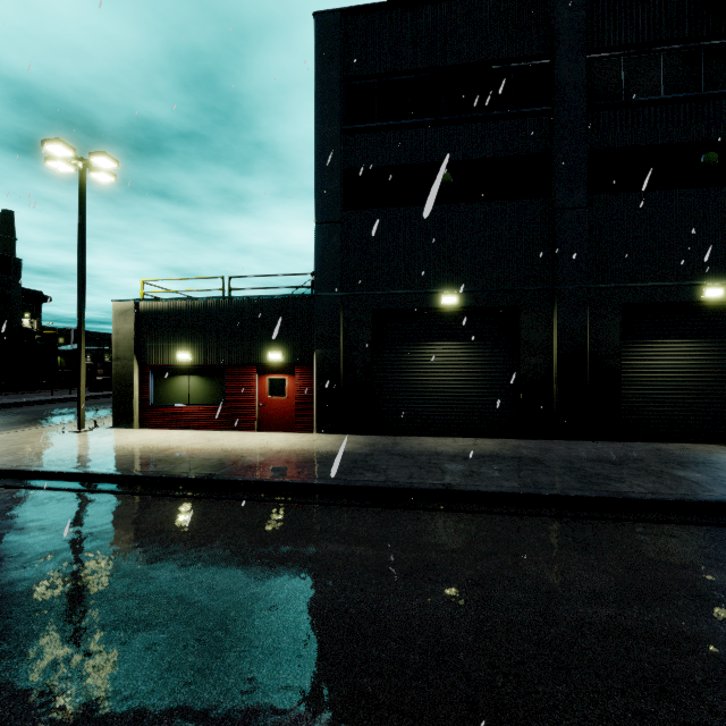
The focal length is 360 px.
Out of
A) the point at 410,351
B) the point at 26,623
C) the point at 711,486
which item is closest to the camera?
the point at 26,623

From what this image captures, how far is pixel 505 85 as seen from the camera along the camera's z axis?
40.3ft

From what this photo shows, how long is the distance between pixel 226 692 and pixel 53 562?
3.65m

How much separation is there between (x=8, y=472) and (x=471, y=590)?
33.7 ft

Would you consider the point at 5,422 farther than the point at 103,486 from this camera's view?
Yes

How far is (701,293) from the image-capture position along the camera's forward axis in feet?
37.0

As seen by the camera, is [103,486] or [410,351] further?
[410,351]

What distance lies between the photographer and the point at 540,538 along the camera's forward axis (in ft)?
18.3

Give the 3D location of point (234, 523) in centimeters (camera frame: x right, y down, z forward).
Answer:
(-217, 270, 611)

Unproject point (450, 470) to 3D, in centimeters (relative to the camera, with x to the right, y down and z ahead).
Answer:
(201, 245, 828)

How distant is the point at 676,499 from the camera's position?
6402mm

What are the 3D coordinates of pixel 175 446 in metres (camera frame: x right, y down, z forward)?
(-5.58, 2.48, 10.80)

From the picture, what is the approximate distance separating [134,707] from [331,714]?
5.04 ft

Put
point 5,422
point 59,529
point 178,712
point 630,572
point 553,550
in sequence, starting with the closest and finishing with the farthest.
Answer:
point 178,712 < point 630,572 < point 553,550 < point 59,529 < point 5,422

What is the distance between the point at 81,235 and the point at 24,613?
1366 centimetres

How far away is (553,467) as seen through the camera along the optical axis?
8.45m

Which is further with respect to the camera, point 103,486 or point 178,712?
point 103,486

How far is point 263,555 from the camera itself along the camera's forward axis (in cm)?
508

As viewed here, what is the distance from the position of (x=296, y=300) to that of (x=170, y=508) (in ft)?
26.9

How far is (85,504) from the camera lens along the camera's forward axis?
697 centimetres

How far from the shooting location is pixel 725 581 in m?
4.45

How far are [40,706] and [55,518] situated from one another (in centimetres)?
448

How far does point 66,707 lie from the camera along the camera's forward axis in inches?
111
